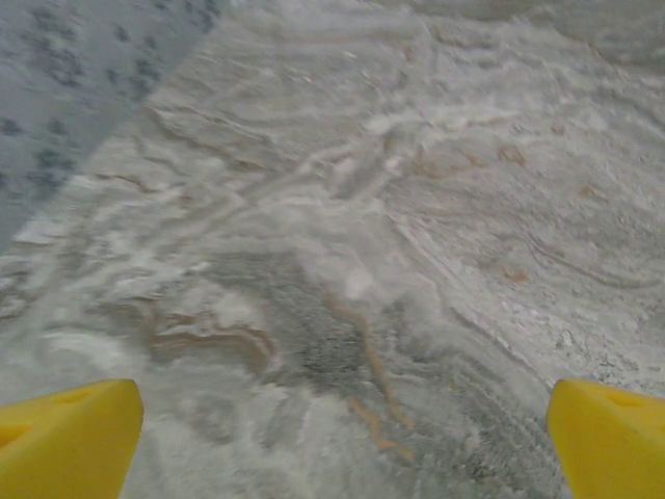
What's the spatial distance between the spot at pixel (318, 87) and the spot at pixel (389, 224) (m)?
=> 0.122 m
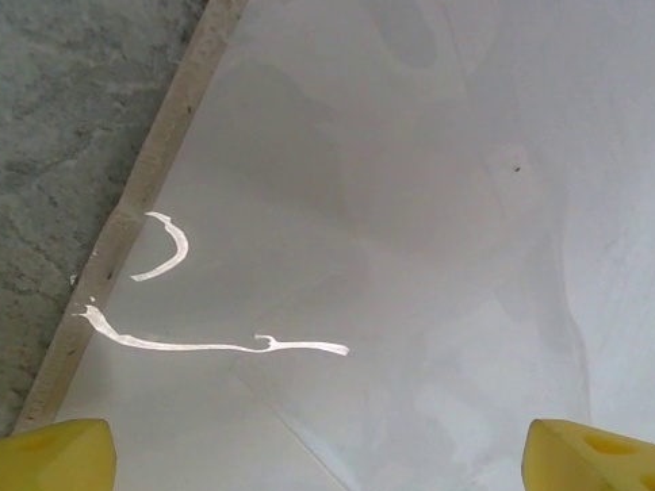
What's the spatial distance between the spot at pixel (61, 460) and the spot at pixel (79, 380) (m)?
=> 0.027 m
